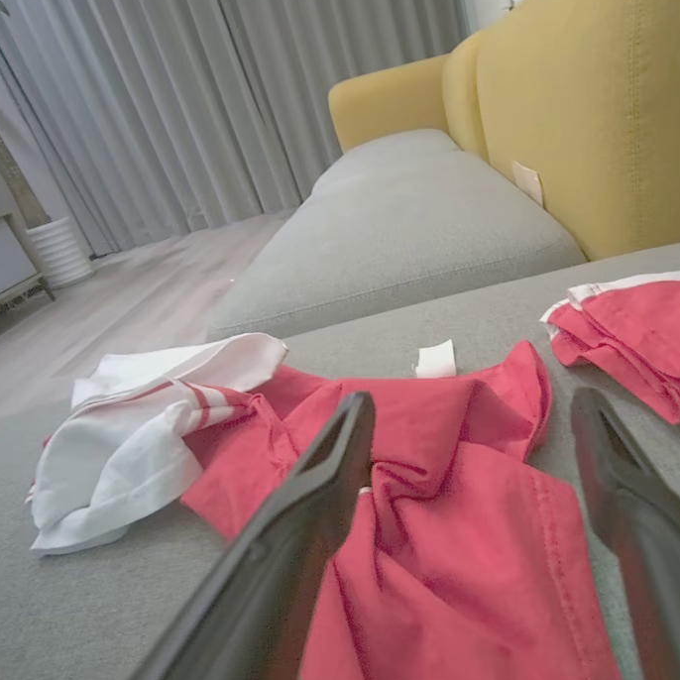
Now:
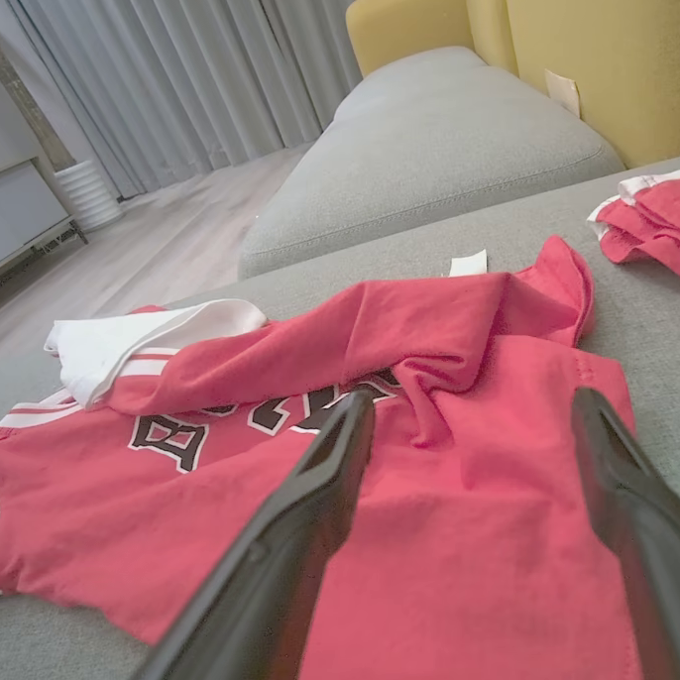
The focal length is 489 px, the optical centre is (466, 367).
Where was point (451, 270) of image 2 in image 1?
[418, 362]
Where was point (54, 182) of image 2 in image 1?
[25, 239]
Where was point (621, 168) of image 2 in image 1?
[579, 258]
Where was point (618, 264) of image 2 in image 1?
[567, 366]
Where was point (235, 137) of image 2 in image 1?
[214, 201]
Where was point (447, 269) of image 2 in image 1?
[412, 361]
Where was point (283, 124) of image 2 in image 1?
[262, 191]
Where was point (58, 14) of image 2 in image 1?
[47, 80]
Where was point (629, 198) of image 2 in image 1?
[577, 304]
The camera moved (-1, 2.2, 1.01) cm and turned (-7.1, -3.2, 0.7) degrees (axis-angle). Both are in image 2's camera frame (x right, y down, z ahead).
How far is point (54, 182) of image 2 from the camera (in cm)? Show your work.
In image 1: (25, 239)
Lens distortion: too large to triangulate
Depth by eye ≈ 254.9 cm
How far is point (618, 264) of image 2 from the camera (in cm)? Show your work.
In image 1: (567, 366)
Lens distortion: small
With the camera's turn undone = (567, 366) rotated by (7.1, 3.2, -0.7) degrees = (596, 303)
Shift in y = 303 - 264 = 39 px
Pixels from centre = 303 - 367 = -64 px
Depth = (focal length × move down - pixels from centre × move ahead) / shift = (489 × 2.2 - (-64) × 1.01) / 39 = (1075.8 - (-64.64)) / 39 = 1140.44 / 39 = 29.2 cm
